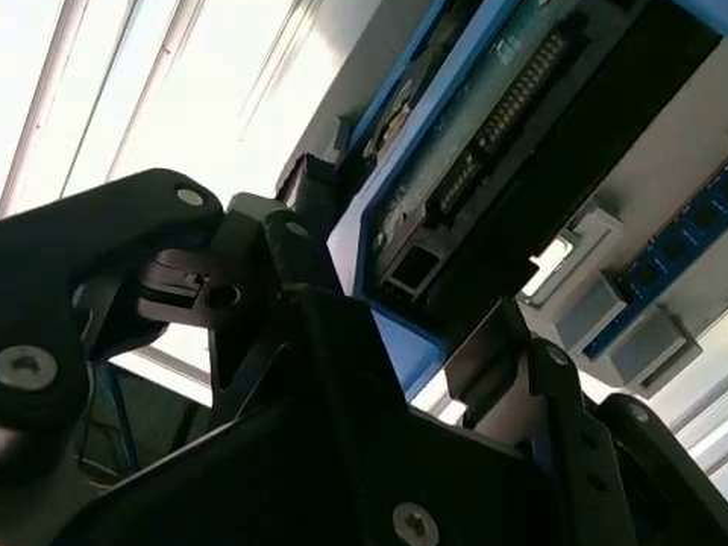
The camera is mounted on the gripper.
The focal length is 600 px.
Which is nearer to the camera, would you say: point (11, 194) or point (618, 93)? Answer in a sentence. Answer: It's point (618, 93).
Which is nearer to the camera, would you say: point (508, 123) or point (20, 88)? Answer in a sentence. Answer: It's point (508, 123).
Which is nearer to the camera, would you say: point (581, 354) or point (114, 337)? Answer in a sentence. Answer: It's point (114, 337).
